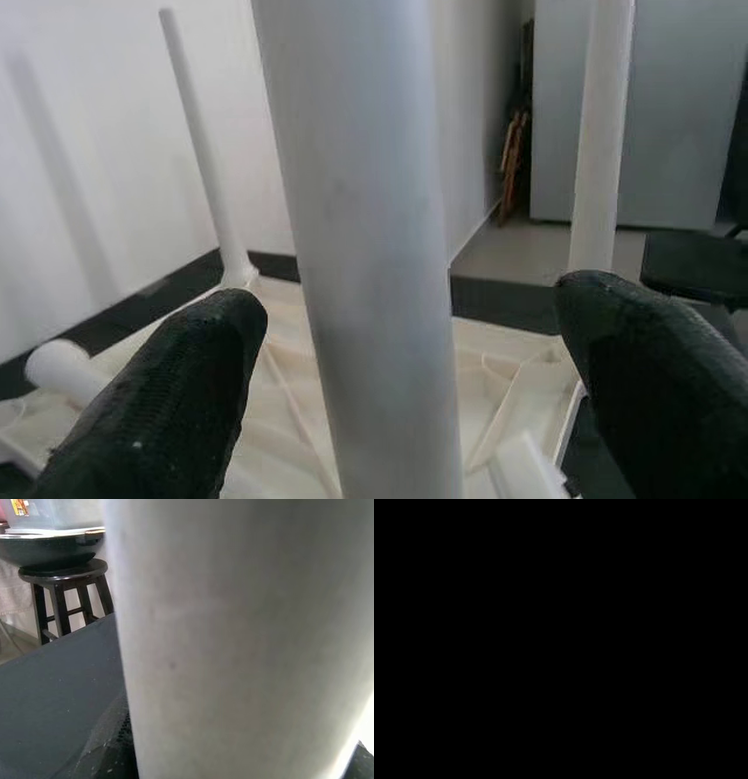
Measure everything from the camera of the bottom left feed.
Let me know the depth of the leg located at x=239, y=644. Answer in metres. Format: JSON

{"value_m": 0.048}

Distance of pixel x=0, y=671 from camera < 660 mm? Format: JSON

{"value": true}

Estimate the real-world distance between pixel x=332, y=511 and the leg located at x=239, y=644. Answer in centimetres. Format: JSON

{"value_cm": 2.5}

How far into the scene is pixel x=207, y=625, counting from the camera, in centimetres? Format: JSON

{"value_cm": 4.8}

